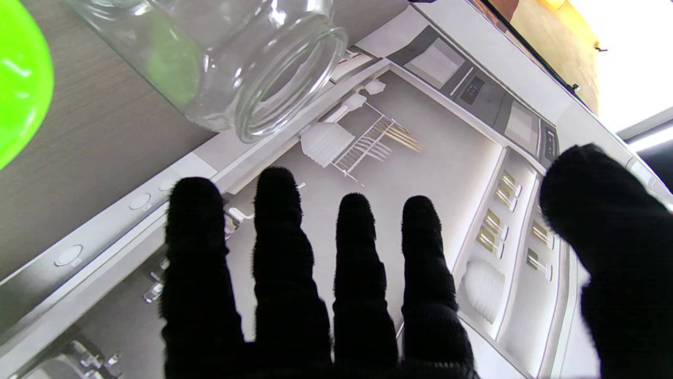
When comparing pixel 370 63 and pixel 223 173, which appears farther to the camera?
pixel 370 63

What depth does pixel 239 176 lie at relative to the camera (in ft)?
1.594

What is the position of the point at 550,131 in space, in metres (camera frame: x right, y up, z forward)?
(0.651, 0.172, 0.898)

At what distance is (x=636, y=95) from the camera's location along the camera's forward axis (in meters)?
2.484

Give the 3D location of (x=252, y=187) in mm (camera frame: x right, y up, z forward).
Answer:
(-154, -1, 485)

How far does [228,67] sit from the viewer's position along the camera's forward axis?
0.511 ft

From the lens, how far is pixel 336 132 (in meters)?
0.581

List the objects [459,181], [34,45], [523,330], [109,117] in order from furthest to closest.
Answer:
[459,181], [523,330], [109,117], [34,45]

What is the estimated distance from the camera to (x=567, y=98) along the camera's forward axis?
1.005 meters

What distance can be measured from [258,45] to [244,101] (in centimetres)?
3.2

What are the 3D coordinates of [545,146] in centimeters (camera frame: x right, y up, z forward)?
(59.6, 12.0, 84.3)

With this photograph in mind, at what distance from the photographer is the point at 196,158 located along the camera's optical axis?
47.6cm

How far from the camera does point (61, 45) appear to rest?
0.633ft

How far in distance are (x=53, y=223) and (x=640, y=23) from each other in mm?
3768

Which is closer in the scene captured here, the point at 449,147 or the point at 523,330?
the point at 523,330

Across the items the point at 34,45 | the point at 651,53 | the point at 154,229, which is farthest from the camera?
the point at 651,53

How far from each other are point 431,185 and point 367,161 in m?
0.147

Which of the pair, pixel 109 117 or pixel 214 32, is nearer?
pixel 214 32

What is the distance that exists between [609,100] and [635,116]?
0.935 feet

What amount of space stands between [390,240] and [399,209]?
6.6cm

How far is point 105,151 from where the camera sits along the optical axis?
0.314m

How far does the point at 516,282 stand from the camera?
1.834ft

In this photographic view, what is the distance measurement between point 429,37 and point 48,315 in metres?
1.062
